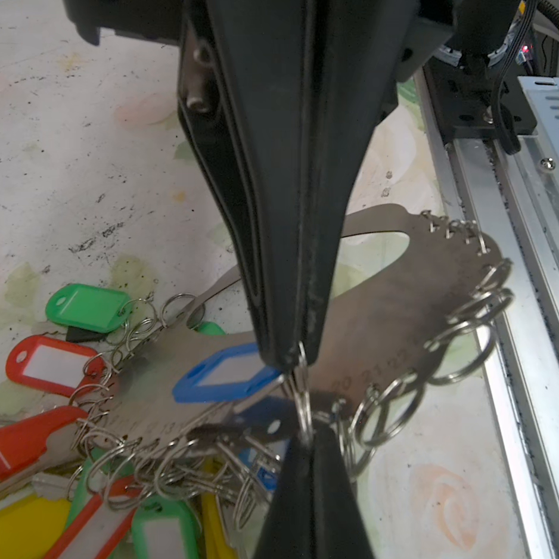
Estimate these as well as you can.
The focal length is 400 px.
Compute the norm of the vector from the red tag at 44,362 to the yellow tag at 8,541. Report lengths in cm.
Roughly 6.5 cm
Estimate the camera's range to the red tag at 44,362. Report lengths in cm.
Roughly 19.2 cm
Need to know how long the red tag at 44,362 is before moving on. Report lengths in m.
Roughly 0.045 m
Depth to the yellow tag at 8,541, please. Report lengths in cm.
Roughly 15.4 cm
